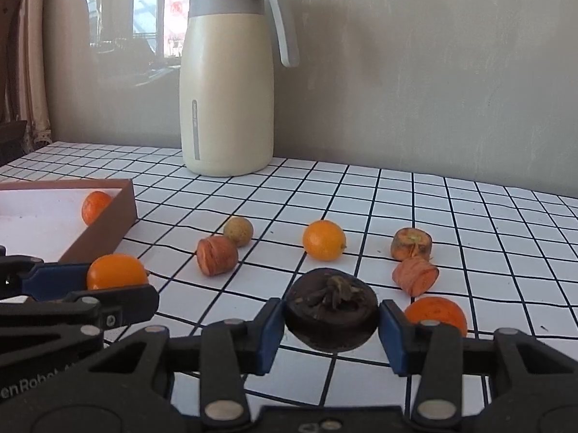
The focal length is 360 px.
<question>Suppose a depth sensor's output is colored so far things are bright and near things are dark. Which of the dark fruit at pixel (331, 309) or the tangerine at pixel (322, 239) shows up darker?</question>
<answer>the dark fruit</answer>
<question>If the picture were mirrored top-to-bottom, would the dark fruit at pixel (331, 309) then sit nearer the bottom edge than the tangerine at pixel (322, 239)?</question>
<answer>no</answer>
